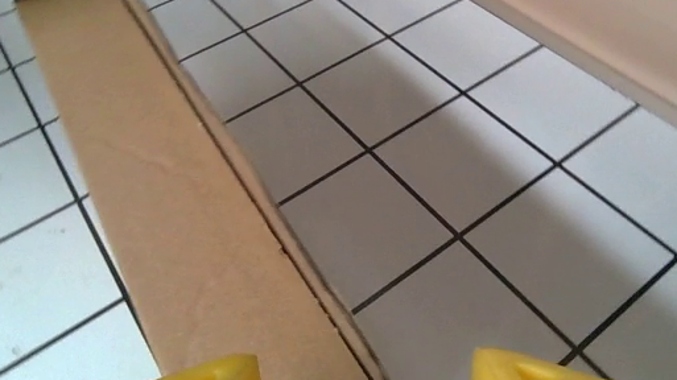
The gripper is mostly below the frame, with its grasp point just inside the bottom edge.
- To grab the brown corrugated cardboard sheet seen at (222, 283), do I steer left or right?
- Left
- would 32 millimeters of forward travel leave the gripper short of the brown corrugated cardboard sheet seen at (222, 283)
- Yes
